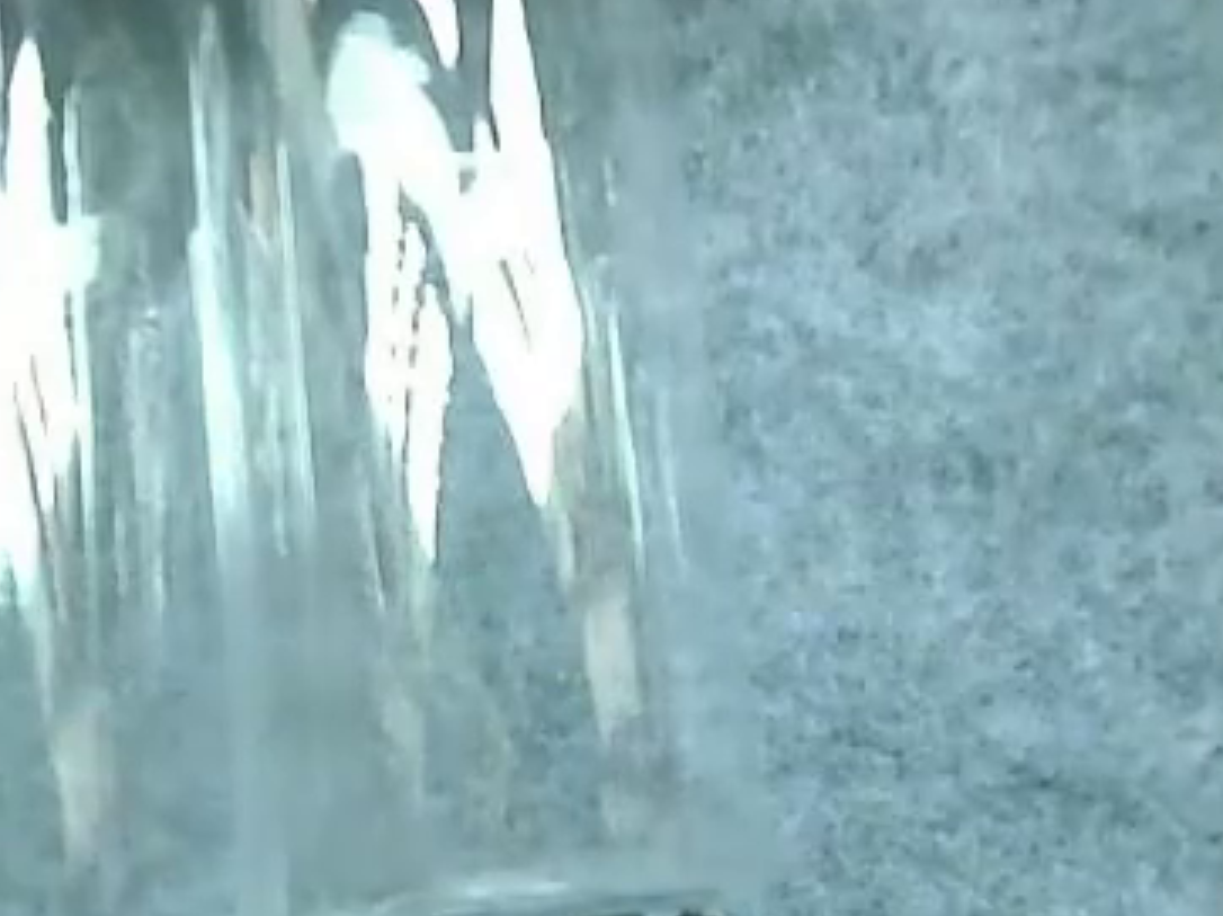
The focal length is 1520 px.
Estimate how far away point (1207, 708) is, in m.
0.138
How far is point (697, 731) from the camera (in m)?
0.141
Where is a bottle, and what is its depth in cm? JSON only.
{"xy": [569, 650], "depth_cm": 14.3}
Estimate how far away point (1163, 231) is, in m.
0.145
